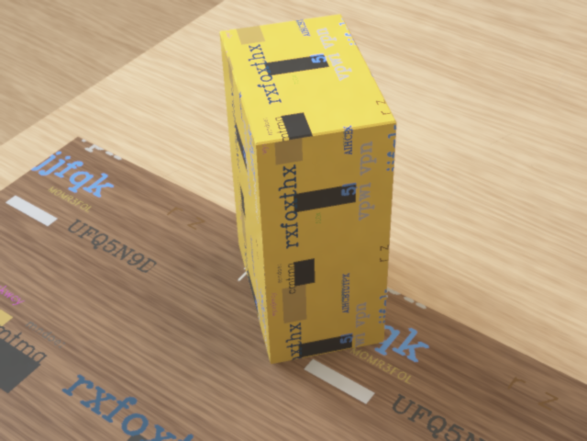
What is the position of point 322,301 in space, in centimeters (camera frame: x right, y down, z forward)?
(1.5, 4.1, 47.4)

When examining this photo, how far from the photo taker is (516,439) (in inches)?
18.12

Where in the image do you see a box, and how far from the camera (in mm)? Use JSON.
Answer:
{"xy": [310, 183], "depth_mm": 420}

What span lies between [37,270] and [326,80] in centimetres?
22.7

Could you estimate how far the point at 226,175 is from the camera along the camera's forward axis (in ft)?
2.02

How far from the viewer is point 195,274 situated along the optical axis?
1.800 ft

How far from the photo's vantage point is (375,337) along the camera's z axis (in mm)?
502

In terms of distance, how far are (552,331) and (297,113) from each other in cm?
20.1

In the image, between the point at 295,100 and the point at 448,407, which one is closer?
the point at 295,100

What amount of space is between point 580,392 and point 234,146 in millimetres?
217

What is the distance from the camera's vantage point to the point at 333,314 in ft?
1.58

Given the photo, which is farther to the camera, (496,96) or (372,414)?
(496,96)

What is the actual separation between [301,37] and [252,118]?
69 mm

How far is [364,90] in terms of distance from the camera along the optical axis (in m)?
0.42

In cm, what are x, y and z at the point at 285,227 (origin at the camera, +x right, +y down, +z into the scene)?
(-0.4, 0.3, 43.4)

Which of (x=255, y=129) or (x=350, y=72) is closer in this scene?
(x=255, y=129)

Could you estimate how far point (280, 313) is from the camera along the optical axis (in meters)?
0.47

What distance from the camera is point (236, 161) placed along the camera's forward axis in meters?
0.49
